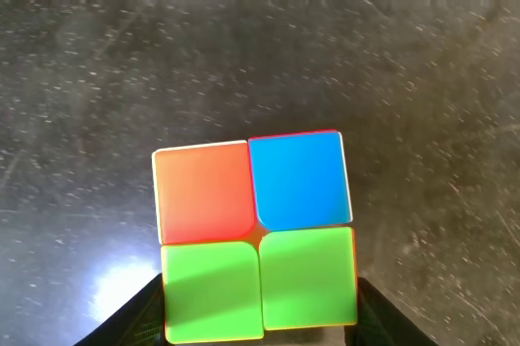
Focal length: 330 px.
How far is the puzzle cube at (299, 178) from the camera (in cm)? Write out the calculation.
Actual size: about 2.4 cm
Endpoints: (294, 134), (305, 227)
Size in pixels = sqrt((305 - 294)^2 + (227 - 134)^2) = 94 px
Depth = focal length * actual size / size in pixels = 330 * 2.4 / 94 = 8.4 cm
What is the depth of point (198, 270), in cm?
8.1
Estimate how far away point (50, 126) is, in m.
0.13
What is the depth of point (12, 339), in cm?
12.6
